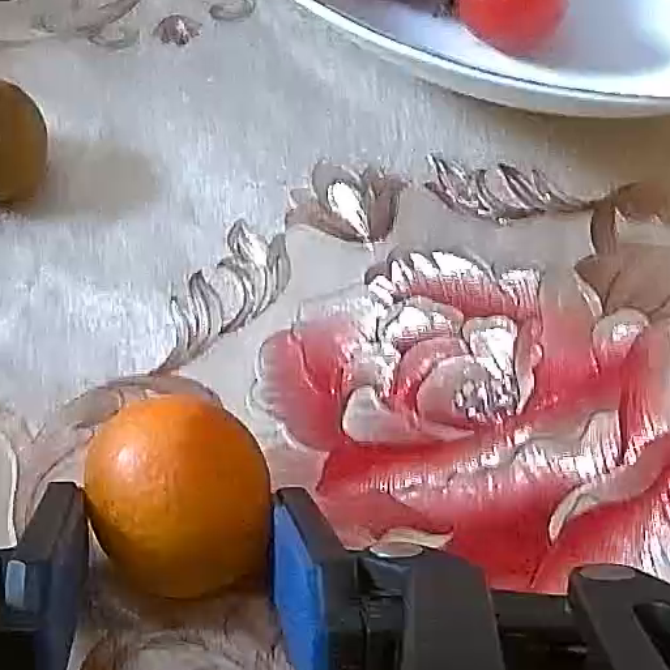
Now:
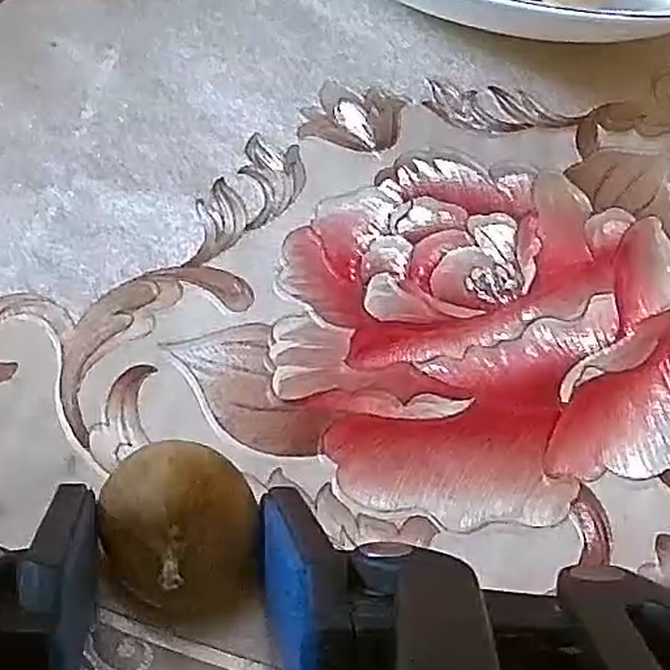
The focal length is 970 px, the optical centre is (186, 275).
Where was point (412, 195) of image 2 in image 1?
[404, 294]
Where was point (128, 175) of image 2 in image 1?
[100, 267]
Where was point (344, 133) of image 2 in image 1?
[335, 221]
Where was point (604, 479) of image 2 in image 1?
hidden
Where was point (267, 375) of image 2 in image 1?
hidden
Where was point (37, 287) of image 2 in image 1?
out of view
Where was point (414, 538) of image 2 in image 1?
out of view
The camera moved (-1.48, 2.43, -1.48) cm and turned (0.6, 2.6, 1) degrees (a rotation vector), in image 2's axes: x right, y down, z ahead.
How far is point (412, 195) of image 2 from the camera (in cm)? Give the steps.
Match in image 1: (404, 294)
Lens distortion: small
With the camera's turn undone = (404, 294) rotated by (-0.6, -2.6, -1) degrees = (359, 301)
Shift in y = 301 − 195 = 106 px
Pixels from centre = 301 − 275 = 26 px
Depth = (focal length × move down − pixels from centre × move ahead) / shift = (970 × 2.43 − 26 × (-1.48)) / 106 = (2357.1 − (-38.48)) / 106 = 2395.58 / 106 = 22.6 cm
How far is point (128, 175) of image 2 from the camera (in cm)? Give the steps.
Match in image 1: (100, 267)
Lens distortion: small
With the camera's turn undone = (100, 267) rotated by (-0.6, -2.6, -1) degrees = (55, 279)
Shift in y = 279 − 175 = 104 px
Pixels from centre = 279 − 275 = 4 px
Depth = (focal length × move down − pixels from centre × move ahead) / shift = (970 × 2.43 − 4 × (-1.48)) / 104 = (2357.1 − (-5.92)) / 104 = 2363.02 / 104 = 22.7 cm
